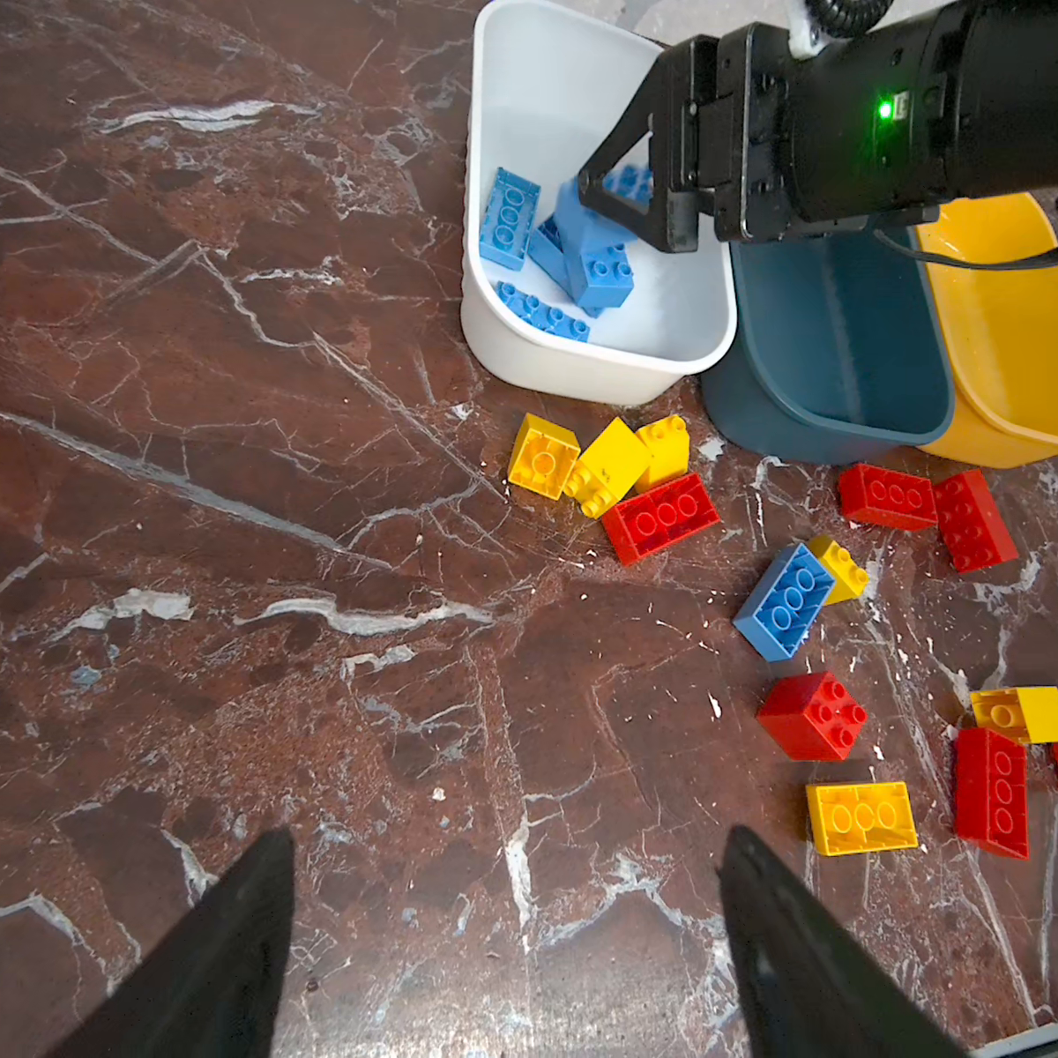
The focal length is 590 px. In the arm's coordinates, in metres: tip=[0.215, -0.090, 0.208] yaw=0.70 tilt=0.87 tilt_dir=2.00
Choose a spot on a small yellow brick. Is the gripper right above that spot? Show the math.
Small yellow brick: at (842, 569)
Going straight down, the gripper lands at: (371, 799)
Error right in the picture ≈ 0.274 m
Error up in the picture ≈ 0.120 m
Picture right, in the arm's axes = (cos(yaw), sin(yaw)) = (cos(0.70), sin(0.70)) = (0.765, 0.644)
Picture up, in the arm's axes = (-sin(yaw), cos(yaw)) = (-0.644, 0.765)
Move = error right · picture right + error up · picture up = 0.274 · (0.765, 0.644) + 0.120 · (-0.644, 0.765) = (0.132, 0.268) m
Target = tip + move = (0.215, -0.090) + (0.132, 0.268) = (0.347, 0.178) m
Length of the move = √(0.132² + 0.268²) = 0.299 m
Lined up (within 0.02 m)? 0.299 ≥ 0.02, so no
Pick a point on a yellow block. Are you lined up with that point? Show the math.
Yellow block: at (1011, 719)
Going straight down, the gripper lands at: (371, 799)
Error right in the picture ≈ 0.400 m
Error up in the picture ≈ 0.039 m
Picture right, in the arm's axes = (cos(yaw), sin(yaw)) = (cos(0.70), sin(0.70)) = (0.765, 0.644)
Picture up, in the arm's axes = (-sin(yaw), cos(yaw)) = (-0.644, 0.765)
Move = error right · picture right + error up · picture up = 0.400 · (0.765, 0.644) + 0.039 · (-0.644, 0.765) = (0.281, 0.287) m
Target = tip + move = (0.215, -0.090) + (0.281, 0.287) = (0.496, 0.197) m
Length of the move = √(0.281² + 0.287²) = 0.402 m
Lined up (within 0.02 m)? 0.402 ≥ 0.02, so no
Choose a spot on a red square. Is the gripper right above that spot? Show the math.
Red square: at (815, 718)
Going straight down, the gripper lands at: (371, 799)
Error right in the picture ≈ 0.225 m
Error up in the picture ≈ 0.036 m
Picture right, in the arm's axes = (cos(yaw), sin(yaw)) = (cos(0.70), sin(0.70)) = (0.765, 0.644)
Picture up, in the arm's axes = (-sin(yaw), cos(yaw)) = (-0.644, 0.765)
Move = error right · picture right + error up · picture up = 0.225 · (0.765, 0.644) + 0.036 · (-0.644, 0.765) = (0.149, 0.172) m
Target = tip + move = (0.215, -0.090) + (0.149, 0.172) = (0.364, 0.082) m
Length of the move = √(0.149² + 0.172²) = 0.228 m
Lined up (within 0.02 m)? 0.228 ≥ 0.02, so no
